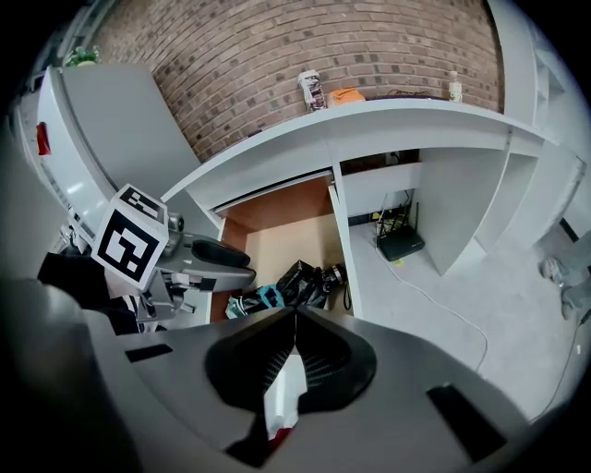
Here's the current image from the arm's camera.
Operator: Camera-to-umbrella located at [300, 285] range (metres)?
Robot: 0.230 m
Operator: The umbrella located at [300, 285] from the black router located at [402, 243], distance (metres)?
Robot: 0.764 m
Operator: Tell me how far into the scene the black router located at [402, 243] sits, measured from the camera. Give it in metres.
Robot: 0.694 m
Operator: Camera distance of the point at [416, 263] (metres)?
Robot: 0.620 m
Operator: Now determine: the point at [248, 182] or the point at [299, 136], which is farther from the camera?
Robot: the point at [248, 182]
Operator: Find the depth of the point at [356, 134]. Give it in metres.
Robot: 0.181 m
